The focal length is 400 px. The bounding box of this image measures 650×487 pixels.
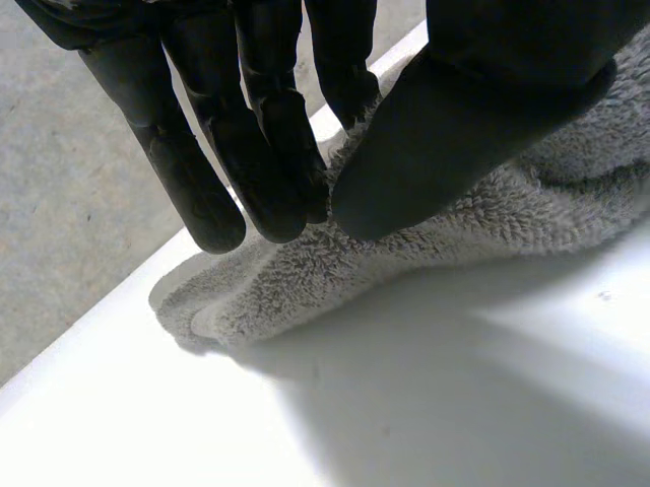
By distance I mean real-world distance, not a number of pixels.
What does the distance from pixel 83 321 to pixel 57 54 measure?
1.208 ft

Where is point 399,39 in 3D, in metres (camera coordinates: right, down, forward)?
(0.146, -0.414, 0.787)

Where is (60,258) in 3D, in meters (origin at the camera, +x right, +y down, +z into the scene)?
(-0.381, 0.016, 0.567)

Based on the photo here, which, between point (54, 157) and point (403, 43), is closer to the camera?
point (54, 157)

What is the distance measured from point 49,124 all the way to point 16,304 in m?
0.255

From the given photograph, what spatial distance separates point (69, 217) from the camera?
566 millimetres

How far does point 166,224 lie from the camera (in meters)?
0.629

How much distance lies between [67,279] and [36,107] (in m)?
0.240

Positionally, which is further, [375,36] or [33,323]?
[375,36]

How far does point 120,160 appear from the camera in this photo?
58.6cm

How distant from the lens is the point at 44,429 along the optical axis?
39.6 centimetres

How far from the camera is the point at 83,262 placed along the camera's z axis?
1.911 ft

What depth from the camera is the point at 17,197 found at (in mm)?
534

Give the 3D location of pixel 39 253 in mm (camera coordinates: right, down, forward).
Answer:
(-403, 9, 555)

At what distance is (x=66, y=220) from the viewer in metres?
0.565

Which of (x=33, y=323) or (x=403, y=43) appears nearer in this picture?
(x=33, y=323)

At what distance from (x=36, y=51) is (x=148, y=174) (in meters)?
0.203

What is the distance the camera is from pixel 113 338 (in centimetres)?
46.5

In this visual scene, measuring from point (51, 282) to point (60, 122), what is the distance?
226mm

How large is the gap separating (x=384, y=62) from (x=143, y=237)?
0.514m

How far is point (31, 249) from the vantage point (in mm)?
550
